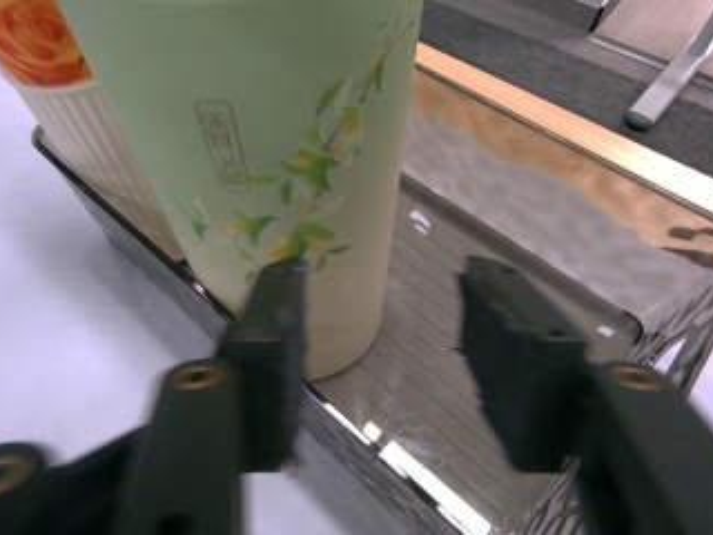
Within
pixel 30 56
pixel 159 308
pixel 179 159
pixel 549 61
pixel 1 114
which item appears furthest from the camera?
pixel 549 61

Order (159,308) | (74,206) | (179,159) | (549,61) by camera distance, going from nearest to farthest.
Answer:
(179,159) → (159,308) → (74,206) → (549,61)

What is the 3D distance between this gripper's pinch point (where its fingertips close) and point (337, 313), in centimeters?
7.1

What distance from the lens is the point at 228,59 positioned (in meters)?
0.092

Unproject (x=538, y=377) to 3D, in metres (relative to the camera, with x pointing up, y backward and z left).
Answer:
(-0.017, -0.075, -0.028)

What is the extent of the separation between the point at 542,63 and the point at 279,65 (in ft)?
4.892

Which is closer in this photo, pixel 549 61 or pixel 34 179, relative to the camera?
pixel 34 179

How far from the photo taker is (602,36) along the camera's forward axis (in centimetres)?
143.4

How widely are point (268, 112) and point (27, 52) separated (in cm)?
10.3

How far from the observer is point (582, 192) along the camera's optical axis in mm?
220

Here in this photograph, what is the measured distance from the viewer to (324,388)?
0.226m

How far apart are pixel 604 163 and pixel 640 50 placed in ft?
4.943

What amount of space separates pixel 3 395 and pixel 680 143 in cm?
142.5

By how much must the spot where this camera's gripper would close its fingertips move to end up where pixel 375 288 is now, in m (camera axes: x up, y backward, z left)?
(-0.002, -0.080, -0.002)

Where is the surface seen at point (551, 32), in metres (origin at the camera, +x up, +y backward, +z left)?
(0.700, -1.449, -0.579)

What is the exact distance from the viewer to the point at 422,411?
0.728ft

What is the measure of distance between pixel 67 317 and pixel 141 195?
87 mm

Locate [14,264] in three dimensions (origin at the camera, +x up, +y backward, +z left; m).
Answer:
(0.002, -0.263, 0.191)

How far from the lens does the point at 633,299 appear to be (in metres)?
0.240

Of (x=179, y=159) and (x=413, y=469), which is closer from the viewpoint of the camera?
(x=179, y=159)

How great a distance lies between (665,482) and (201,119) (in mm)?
100

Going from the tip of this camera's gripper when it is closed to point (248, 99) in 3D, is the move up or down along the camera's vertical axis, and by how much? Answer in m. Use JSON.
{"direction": "up", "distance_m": 0.041}

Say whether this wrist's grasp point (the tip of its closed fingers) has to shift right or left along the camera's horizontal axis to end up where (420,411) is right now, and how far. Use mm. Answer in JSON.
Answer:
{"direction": "right", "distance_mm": 23}

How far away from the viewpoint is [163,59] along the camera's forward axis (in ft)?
0.303

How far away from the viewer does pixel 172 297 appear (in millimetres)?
247

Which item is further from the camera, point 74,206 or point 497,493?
point 74,206

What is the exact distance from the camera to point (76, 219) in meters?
0.280
